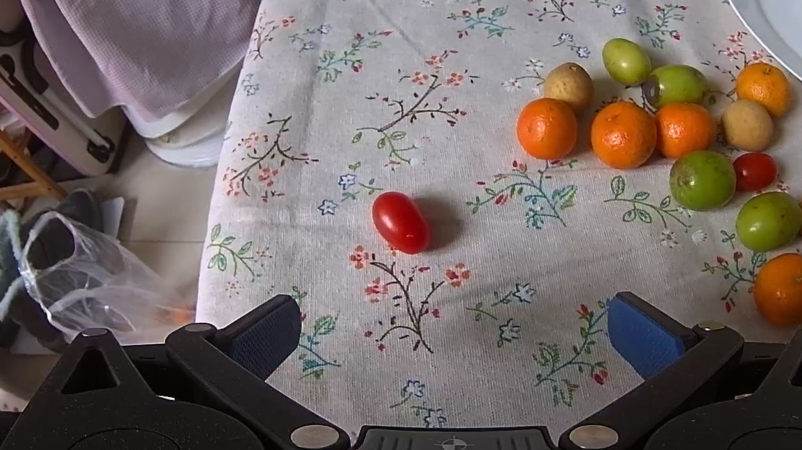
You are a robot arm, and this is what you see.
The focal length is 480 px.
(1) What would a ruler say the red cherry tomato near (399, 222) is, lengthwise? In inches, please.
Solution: 1.2 in.
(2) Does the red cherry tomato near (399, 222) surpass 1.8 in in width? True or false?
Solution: False.
